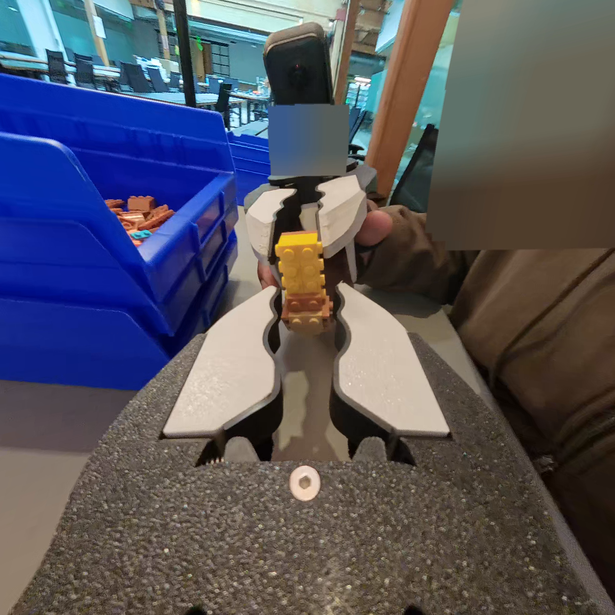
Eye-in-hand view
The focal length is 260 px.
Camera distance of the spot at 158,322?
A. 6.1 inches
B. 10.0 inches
A
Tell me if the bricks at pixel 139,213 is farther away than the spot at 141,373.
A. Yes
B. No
A
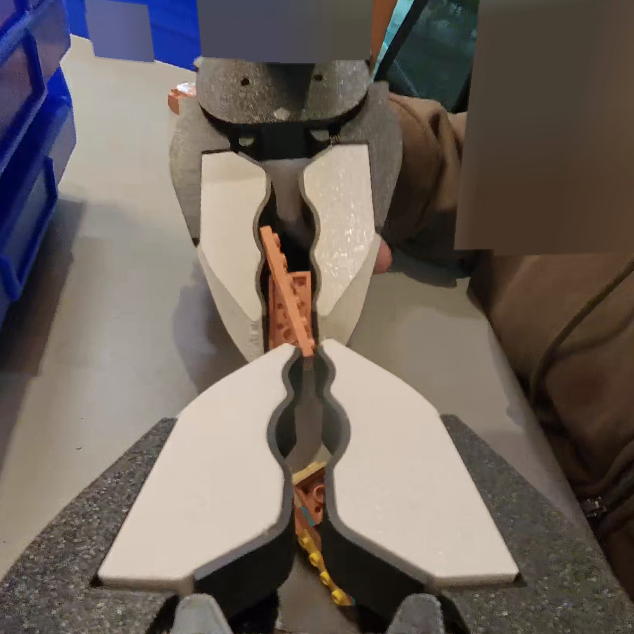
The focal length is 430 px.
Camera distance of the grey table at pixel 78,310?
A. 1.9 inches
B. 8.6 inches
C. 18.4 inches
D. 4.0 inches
B
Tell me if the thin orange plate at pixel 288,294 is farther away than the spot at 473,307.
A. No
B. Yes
A
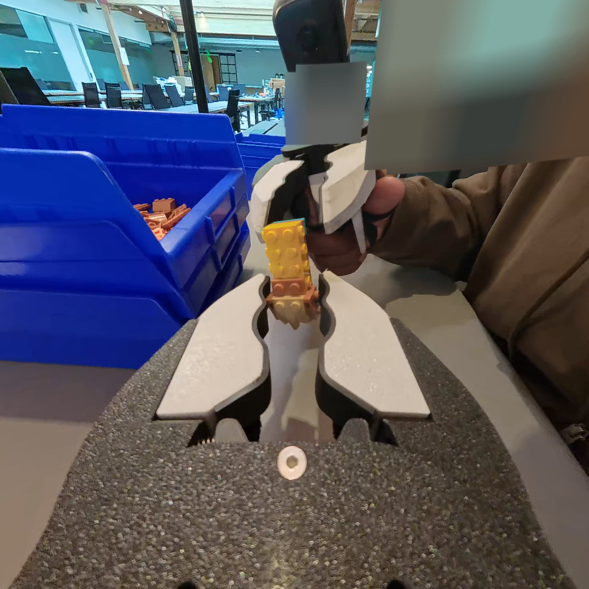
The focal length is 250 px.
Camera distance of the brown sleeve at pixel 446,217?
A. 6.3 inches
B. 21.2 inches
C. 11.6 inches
C
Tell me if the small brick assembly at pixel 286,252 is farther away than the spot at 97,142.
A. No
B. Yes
A
